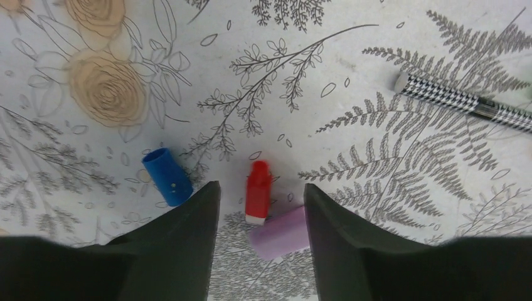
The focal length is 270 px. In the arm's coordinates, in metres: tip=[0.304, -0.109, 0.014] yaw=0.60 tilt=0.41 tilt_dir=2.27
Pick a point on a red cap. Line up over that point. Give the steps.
Red cap: pixel (259, 180)
Spot straight below the gripper: (263, 187)
Error right in the image ≈ -0.002 m
Error up in the image ≈ 0.005 m
Image right, in the arm's axes = (cos(yaw), sin(yaw)) = (cos(0.60), sin(0.60)) = (0.825, 0.565)
Image up, in the arm's axes = (-sin(yaw), cos(yaw)) = (-0.565, 0.825)
Move = error right × image right + error up × image up = -0.002 × (0.825, 0.565) + 0.005 × (-0.565, 0.825) = (-0.004, 0.003) m
Goal = tip + move = (0.304, -0.109) + (-0.004, 0.003) = (0.300, -0.106) m
Distance to move = √((-0.004)² + 0.003²) = 0.005 m
Lined up before the move (within 0.02 m)? 0.005 < 0.02, so yes
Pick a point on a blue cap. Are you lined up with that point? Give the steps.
Blue cap: pixel (167, 172)
Spot straight below the gripper: (263, 187)
Error right in the image ≈ -0.051 m
Error up in the image ≈ 0.010 m
Image right, in the arm's axes = (cos(yaw), sin(yaw)) = (cos(0.60), sin(0.60)) = (0.825, 0.565)
Image up, in the arm's axes = (-sin(yaw), cos(yaw)) = (-0.565, 0.825)
Move = error right × image right + error up × image up = -0.051 × (0.825, 0.565) + 0.010 × (-0.565, 0.825) = (-0.048, -0.021) m
Goal = tip + move = (0.304, -0.109) + (-0.048, -0.021) = (0.256, -0.130) m
Distance to move = √((-0.048)² + (-0.021)²) = 0.052 m
Lined up (within 0.02 m)? 0.052 ≥ 0.02, so no
